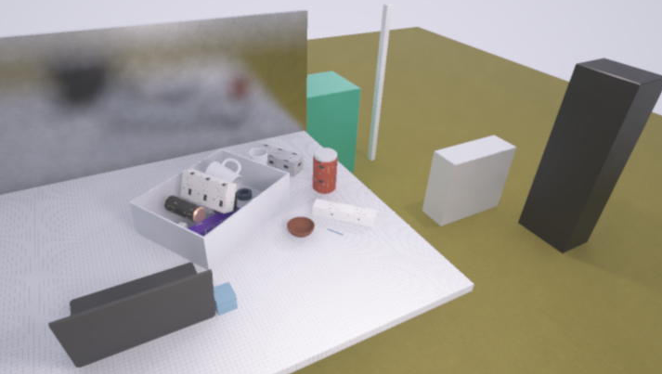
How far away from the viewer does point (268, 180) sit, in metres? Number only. 1.50
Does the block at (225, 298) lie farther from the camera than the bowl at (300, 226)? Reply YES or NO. NO
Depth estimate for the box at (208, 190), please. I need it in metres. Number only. 1.33
